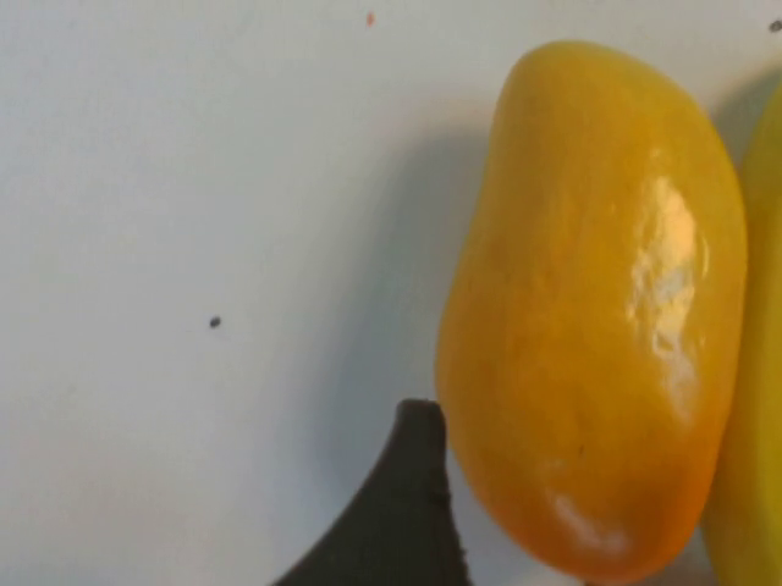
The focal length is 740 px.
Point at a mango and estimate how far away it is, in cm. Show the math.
Pixel: (593, 318)
Edges: (537, 558), (659, 74)
Apparent size = √((659 - 537)² + (558 - 74)²) = 499 px
Real size ≈ 10.3 cm
Depth = focal length × real size / apparent size = 740 × 10.3 / 499 = 15.3 cm
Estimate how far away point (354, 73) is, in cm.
21.5
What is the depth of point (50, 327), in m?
0.217
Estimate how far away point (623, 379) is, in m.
0.139
